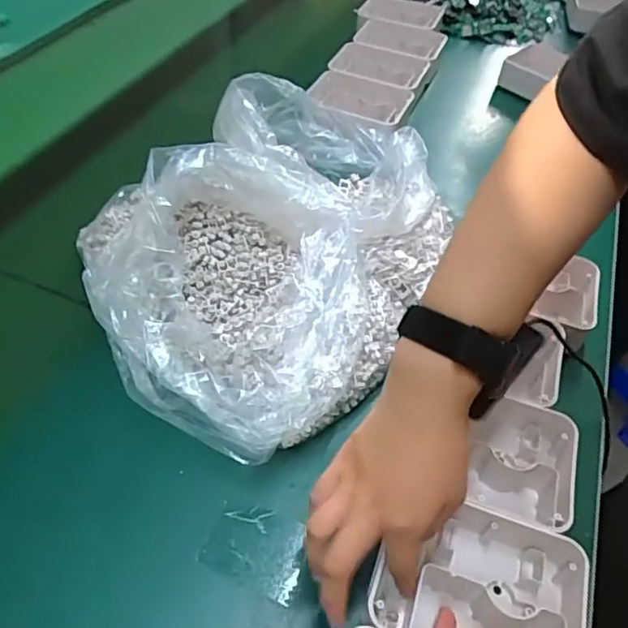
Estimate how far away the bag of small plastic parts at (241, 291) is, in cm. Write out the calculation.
Endpoints: (410, 127), (157, 417)
Actual size ≈ 36.3 cm
Apparent size = √((410 - 157)² + (417 - 127)²) = 385 px
Focal length ≈ 560 px
Distance from the camera = focal length · actual size / apparent size = 560 · 36.3 / 385 = 52.8 cm
